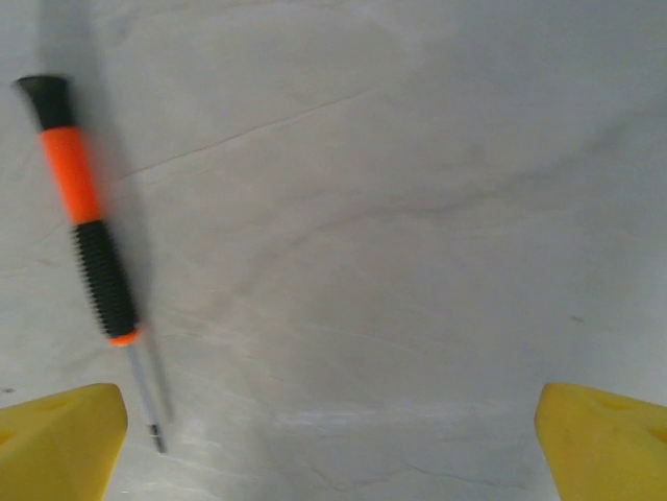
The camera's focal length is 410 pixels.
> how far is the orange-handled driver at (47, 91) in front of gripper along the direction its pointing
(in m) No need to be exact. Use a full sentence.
Measured along the approach axis, the fingertips are short of the orange-handled driver at (47, 91) by 0.08 m.
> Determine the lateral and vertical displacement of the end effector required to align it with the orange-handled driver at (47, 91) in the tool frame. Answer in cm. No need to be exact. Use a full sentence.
Aligning the claw with the orange-handled driver at (47, 91) in the end effector's frame takes 10 cm left and 6 cm up.
